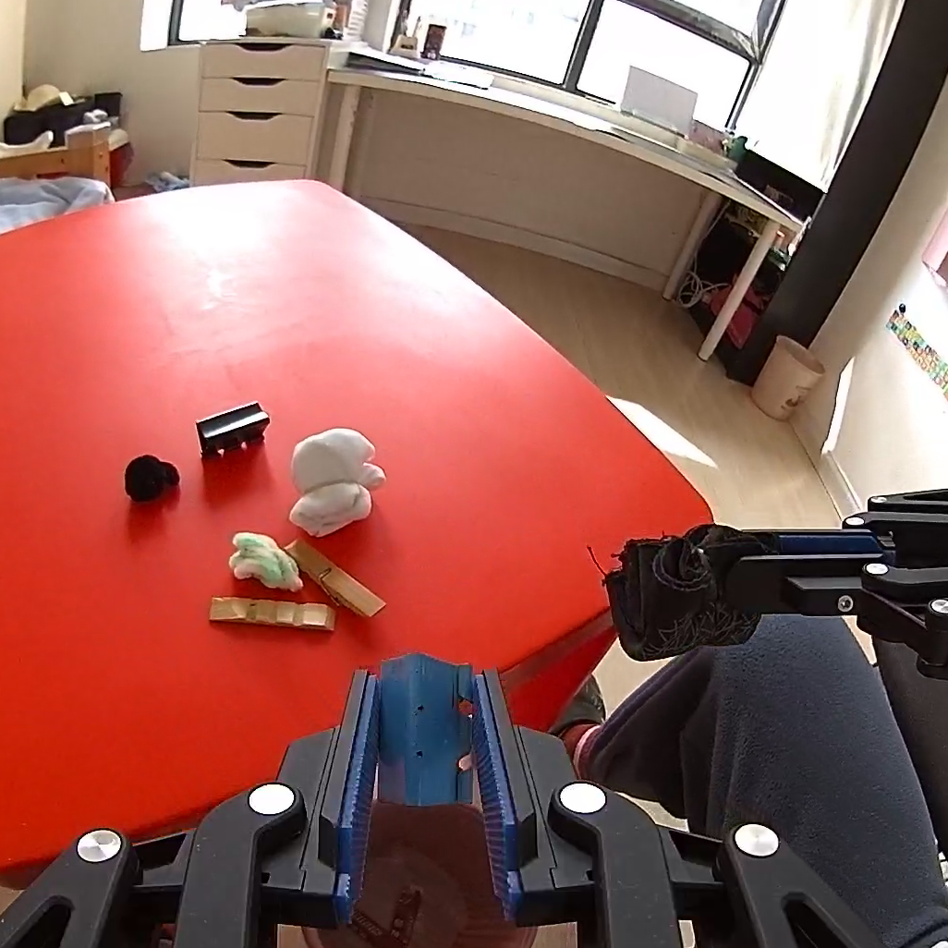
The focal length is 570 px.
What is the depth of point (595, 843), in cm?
6.9
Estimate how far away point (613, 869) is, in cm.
6.2
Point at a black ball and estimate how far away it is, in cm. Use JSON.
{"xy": [149, 477], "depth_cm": 27.7}
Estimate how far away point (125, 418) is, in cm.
32.4
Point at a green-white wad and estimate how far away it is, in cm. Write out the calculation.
Location: (261, 558)
Edges: (233, 551), (299, 571)
Size in pixels = sqrt((299 - 233)^2 + (571 - 551)^2) = 69 px
Physical size ≈ 3.4 cm
Distance = focal length * physical size / size in pixels = 570 * 3.4 / 69 = 28.1 cm
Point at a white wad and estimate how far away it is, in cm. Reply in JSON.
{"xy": [332, 490], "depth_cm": 27.9}
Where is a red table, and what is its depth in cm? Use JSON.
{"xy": [252, 314], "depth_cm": 42.5}
